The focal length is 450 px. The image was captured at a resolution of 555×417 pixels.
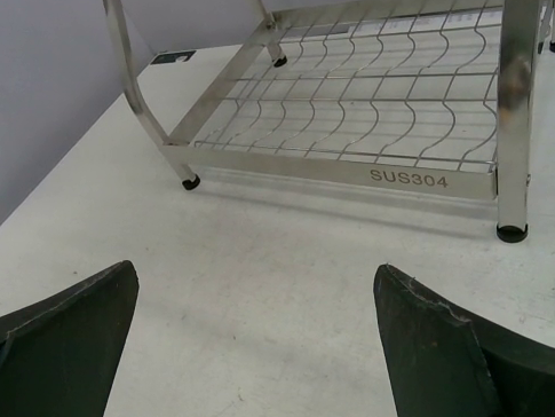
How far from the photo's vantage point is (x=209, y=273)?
1.549 ft

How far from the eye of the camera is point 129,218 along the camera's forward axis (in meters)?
0.593

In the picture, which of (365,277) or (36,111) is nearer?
(365,277)

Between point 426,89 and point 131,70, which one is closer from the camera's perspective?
point 131,70

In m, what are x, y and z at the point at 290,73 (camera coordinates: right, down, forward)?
(0.019, -0.200, 0.675)

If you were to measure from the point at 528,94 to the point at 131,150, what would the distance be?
58.4 centimetres

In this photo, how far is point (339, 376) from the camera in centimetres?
34.6

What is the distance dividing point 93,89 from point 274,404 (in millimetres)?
740

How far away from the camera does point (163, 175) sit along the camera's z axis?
0.629m

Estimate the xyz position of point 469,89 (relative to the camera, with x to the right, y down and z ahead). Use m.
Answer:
(0.215, -0.132, 0.507)

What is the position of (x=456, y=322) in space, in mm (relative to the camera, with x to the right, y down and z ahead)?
(37, 24, 93)

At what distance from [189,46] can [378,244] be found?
0.669 metres

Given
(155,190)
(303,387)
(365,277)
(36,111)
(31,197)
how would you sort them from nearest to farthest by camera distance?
(303,387), (365,277), (155,190), (31,197), (36,111)

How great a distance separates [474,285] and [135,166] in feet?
1.656

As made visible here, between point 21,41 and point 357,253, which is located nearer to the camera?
point 357,253

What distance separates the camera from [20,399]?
0.080 metres

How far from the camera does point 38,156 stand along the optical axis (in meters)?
0.801

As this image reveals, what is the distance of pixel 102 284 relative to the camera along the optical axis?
0.120 m

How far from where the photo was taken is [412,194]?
0.439 meters

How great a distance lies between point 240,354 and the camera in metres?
0.392

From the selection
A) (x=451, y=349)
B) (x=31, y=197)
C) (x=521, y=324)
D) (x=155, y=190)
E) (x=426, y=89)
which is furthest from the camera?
(x=31, y=197)

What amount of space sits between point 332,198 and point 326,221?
31 millimetres

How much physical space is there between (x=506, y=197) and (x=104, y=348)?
1.031 ft
